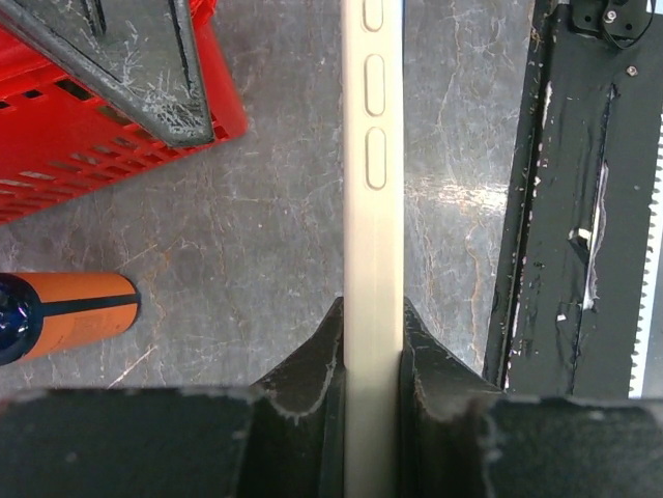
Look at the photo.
Next: point (x=224, y=112) or point (x=291, y=175), which is closer to the camera? Point (x=224, y=112)
In this image, which is closer: point (x=586, y=205) or point (x=55, y=44)? Point (x=55, y=44)
Please tell me the depth of point (x=464, y=56) as seen from the camera. Answer in mm. 409 mm
Checking: how far is point (x=64, y=264) from my camera right now? Answer in mm. 421 mm
Depth to point (x=560, y=111), please. Answer in mm. 399 mm
How long would a straight line from point (x=464, y=56) to point (x=64, y=264) be? Answer in mm. 409 mm
how far point (x=224, y=112) from point (x=291, y=175)
Answer in mm. 95 mm
